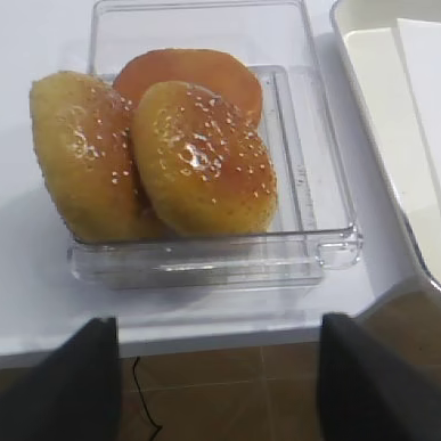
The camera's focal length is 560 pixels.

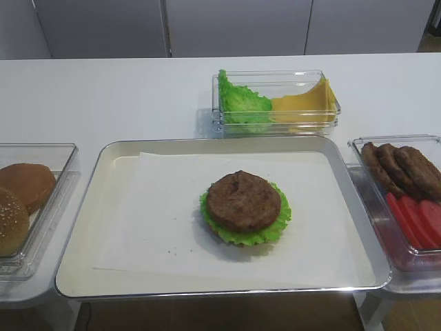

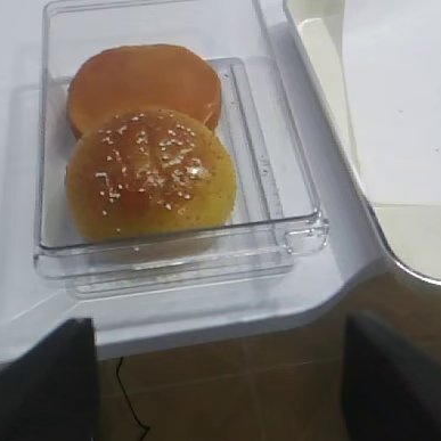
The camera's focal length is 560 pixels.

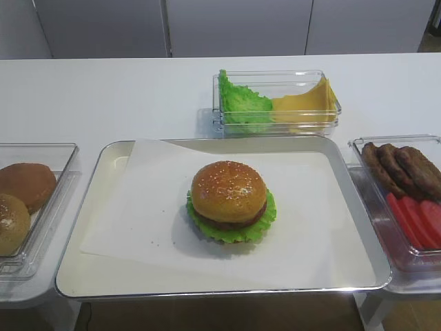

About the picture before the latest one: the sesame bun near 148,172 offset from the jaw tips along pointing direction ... 16.5 cm
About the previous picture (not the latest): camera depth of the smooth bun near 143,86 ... 34.6 cm
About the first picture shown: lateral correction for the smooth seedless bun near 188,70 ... left
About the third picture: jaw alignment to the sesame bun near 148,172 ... left by 3.1 cm, up by 0.5 cm
